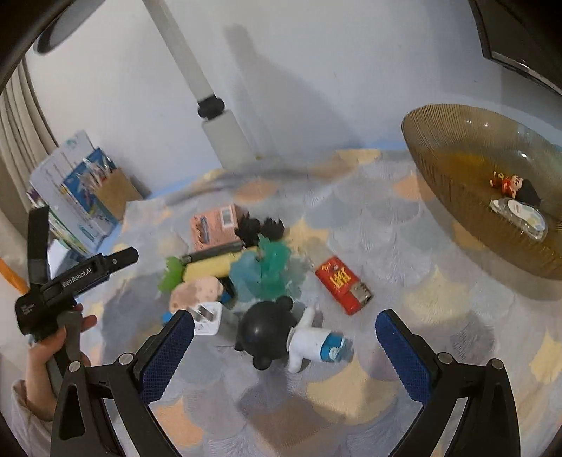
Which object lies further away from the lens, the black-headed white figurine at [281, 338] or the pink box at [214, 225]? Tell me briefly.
The pink box is further.

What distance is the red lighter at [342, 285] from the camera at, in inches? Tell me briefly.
5.5 in or so.

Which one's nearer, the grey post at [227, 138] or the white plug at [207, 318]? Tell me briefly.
It's the white plug.

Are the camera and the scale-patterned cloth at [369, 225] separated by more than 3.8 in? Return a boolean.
True

